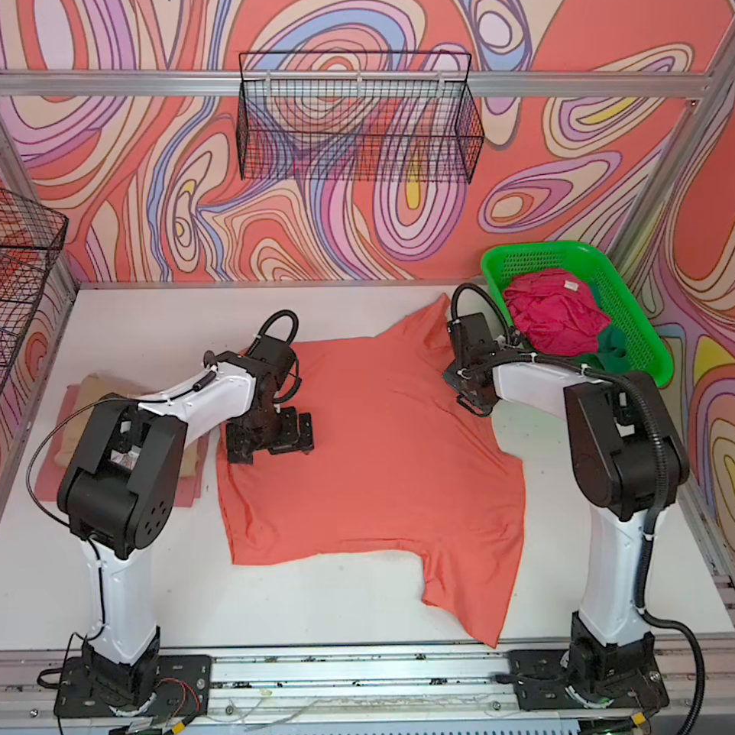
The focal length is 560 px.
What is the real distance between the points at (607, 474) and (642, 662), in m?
0.286
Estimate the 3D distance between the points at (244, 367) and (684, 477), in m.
0.499
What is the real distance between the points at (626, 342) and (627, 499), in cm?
62.0
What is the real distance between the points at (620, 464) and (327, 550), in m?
0.461
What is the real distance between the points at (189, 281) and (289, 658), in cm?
79.5
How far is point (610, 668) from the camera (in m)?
0.648
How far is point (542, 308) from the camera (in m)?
1.094
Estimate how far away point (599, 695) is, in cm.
68.7
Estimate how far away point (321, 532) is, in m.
0.882
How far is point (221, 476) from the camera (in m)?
0.933
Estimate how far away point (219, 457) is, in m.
0.956
